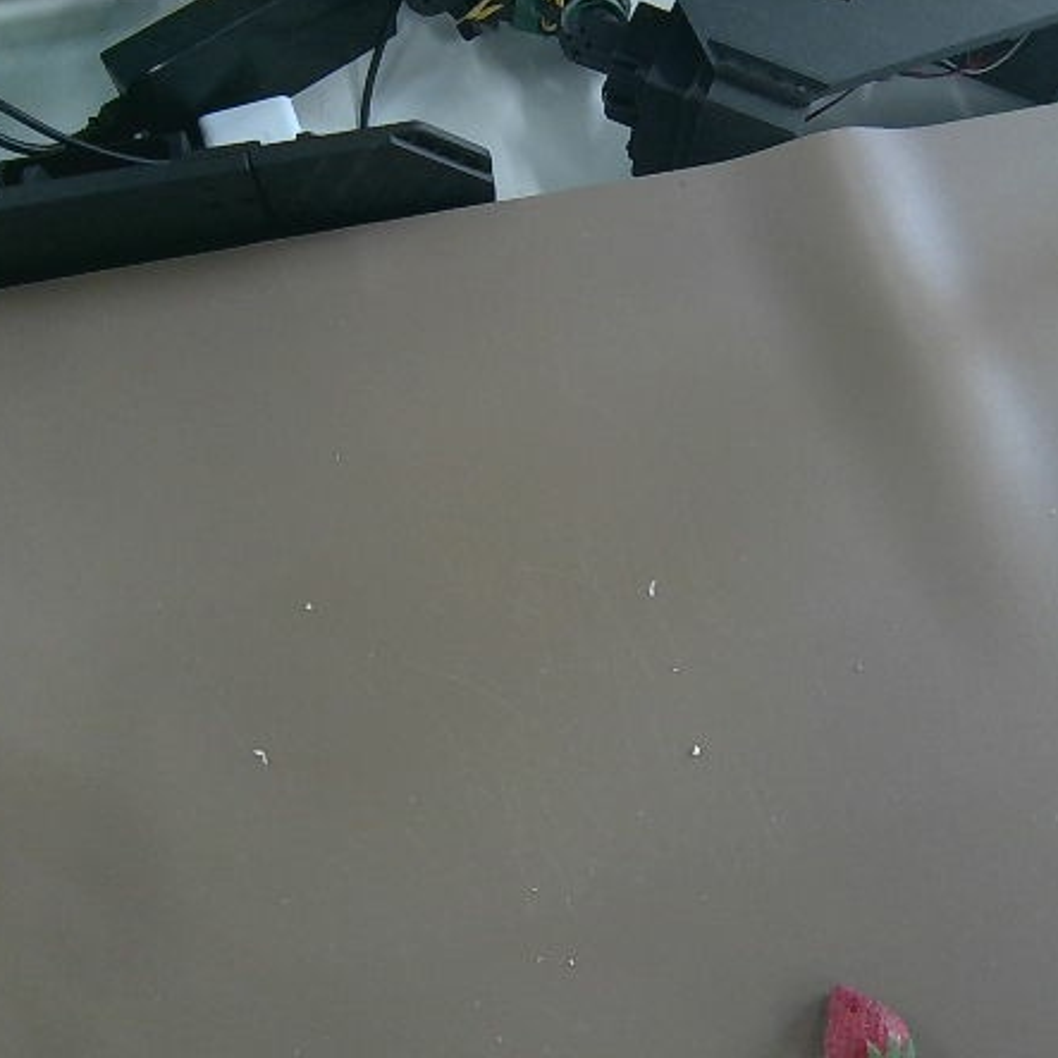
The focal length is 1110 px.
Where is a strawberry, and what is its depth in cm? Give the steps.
Position in the image: (858, 1020)
Endpoints: (827, 1022), (901, 1022)
Span in the image = 901 - 827 = 74 px
Real span ≈ 2.8 cm
Distance = focal length × real span / span in the image = 1110 × 2.8 / 74 = 42.0 cm
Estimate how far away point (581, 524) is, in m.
0.49
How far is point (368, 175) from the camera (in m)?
0.51
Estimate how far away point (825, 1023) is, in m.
0.44
